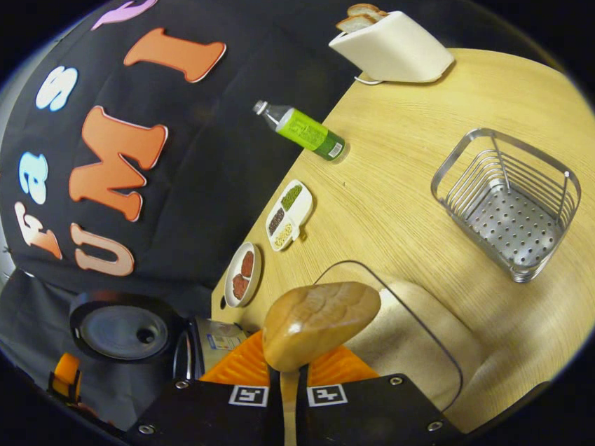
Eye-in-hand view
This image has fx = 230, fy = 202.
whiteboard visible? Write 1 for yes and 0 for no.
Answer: 0
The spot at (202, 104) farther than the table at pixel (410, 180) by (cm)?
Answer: 21.5 cm.
